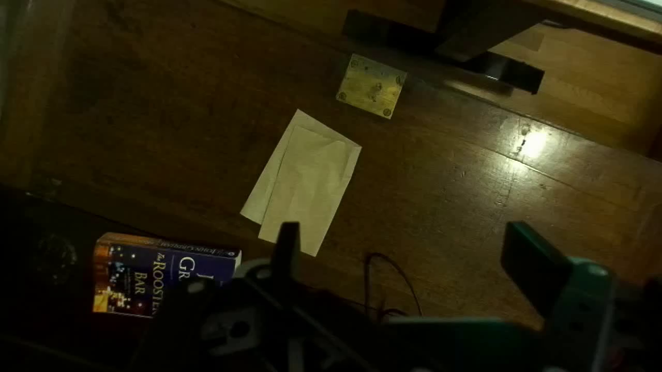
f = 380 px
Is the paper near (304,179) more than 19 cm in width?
no

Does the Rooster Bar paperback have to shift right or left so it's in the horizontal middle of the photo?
right

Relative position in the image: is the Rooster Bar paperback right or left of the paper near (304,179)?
left

